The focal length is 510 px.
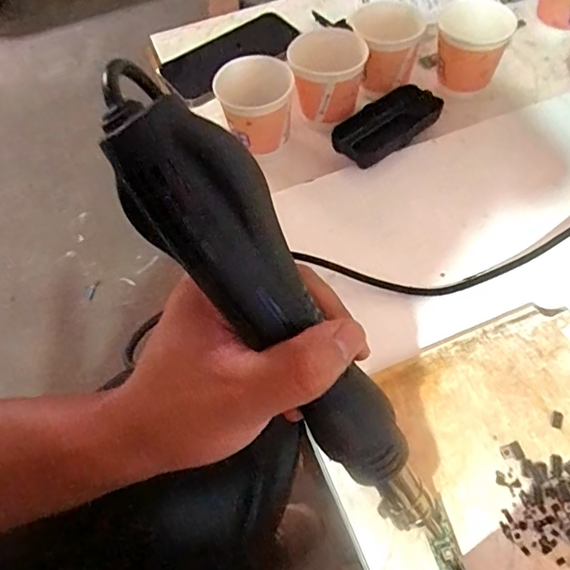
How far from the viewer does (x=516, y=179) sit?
43.7cm

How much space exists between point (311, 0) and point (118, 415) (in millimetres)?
577

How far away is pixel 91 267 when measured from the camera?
126.2 centimetres

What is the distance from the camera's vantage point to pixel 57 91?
1487mm

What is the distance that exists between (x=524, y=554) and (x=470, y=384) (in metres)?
0.102

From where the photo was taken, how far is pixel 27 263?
4.084 ft

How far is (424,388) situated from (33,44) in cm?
176.8

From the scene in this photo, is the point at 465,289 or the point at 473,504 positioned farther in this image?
the point at 465,289

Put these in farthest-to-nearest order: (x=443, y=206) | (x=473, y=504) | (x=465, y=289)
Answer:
(x=443, y=206), (x=465, y=289), (x=473, y=504)

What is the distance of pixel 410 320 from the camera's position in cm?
37.5

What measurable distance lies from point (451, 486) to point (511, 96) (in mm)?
395

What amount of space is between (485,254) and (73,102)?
138.3cm

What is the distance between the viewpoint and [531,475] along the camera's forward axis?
12.16 inches

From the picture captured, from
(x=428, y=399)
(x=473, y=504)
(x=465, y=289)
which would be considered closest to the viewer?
(x=473, y=504)

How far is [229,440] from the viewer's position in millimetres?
217

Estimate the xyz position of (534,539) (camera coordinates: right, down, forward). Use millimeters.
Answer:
(145, 146, 292)

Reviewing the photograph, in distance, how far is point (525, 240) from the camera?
1.345 ft

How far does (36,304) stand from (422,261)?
104.2cm

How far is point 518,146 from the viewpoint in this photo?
455mm

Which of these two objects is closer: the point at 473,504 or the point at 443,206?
the point at 473,504

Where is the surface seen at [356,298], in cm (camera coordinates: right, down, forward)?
(5.5, 1.0, 37.9)

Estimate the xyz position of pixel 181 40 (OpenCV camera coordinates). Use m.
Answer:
(-0.115, -0.275, 0.572)
